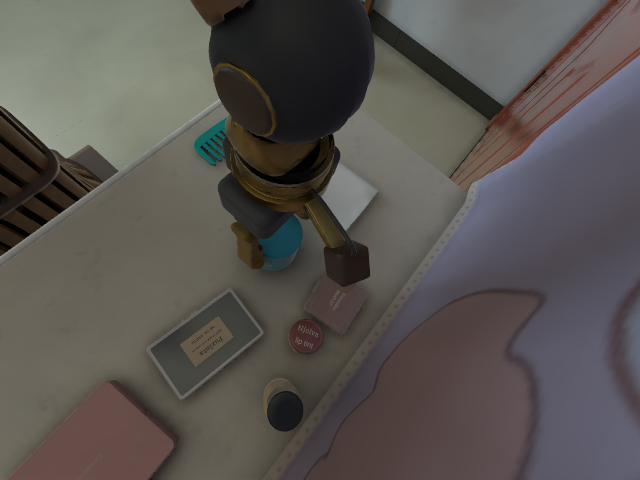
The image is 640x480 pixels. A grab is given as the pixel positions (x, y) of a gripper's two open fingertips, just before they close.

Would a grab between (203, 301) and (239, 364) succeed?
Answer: Yes

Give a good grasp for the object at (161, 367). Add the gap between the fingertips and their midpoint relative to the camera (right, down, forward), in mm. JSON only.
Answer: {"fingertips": [[185, 307], [232, 375]], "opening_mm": 89, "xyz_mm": [-119, 108, 347]}

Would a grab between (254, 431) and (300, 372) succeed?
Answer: Yes

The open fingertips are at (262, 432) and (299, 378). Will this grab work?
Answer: Yes

